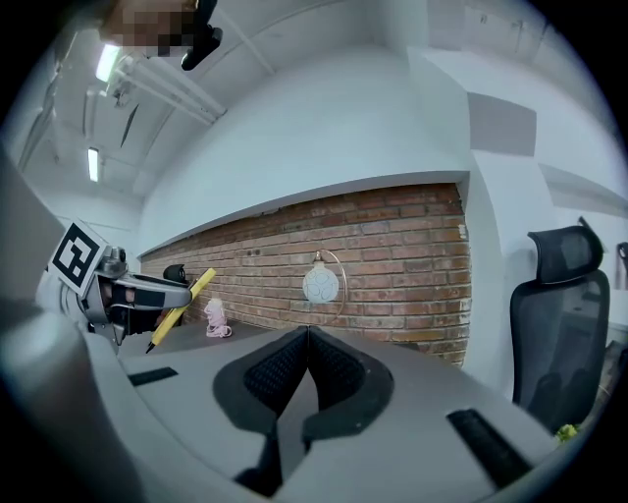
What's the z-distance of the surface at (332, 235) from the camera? Around 27 in.
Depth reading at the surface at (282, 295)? The depth is 30 in.
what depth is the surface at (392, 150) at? The depth is 19 in.
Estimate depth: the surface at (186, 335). 23 in.
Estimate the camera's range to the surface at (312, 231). Maybe 29 in.
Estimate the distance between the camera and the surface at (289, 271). Estimated at 30 in.
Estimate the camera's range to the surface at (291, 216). Around 31 in.
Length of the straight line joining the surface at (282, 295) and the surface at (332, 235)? Somewhere around 16 in.
